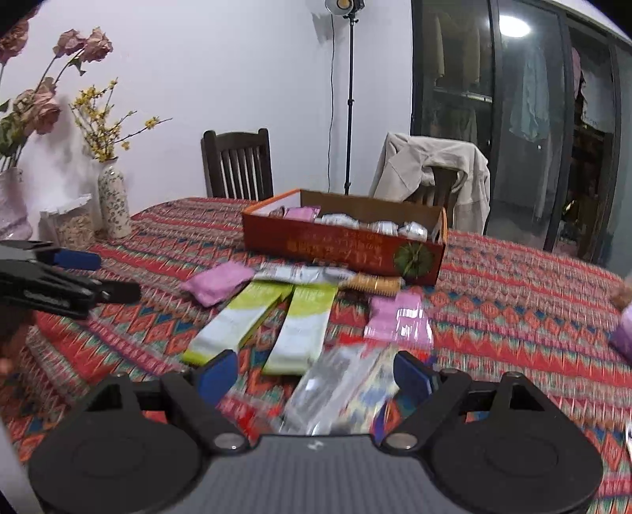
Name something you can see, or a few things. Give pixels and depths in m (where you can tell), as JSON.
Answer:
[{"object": "orange box", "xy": [344, 249], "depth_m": 0.412}, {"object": "silvery clear packet", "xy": [336, 390]}]

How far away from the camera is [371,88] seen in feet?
4.895

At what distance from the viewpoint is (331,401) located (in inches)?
7.36

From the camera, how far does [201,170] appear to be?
913 millimetres

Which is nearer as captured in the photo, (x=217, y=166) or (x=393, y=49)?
(x=217, y=166)

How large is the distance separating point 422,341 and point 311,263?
0.219 meters

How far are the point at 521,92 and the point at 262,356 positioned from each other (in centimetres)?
254.7

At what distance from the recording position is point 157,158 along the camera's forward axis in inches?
28.50

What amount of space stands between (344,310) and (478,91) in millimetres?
2064

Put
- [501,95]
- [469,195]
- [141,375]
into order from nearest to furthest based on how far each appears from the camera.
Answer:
1. [141,375]
2. [469,195]
3. [501,95]

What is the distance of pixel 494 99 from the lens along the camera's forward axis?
4.369 ft

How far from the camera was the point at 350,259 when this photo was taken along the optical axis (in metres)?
0.415

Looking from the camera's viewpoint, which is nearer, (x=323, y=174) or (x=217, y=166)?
(x=217, y=166)

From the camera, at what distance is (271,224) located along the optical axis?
440mm

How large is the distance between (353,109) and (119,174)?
4.905 feet

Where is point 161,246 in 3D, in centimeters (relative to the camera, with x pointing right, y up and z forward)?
(-29.8, 7.6, 50.5)

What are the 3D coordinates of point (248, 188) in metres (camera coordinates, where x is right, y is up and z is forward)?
(-0.278, 0.399, 1.135)

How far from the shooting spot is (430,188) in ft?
3.822
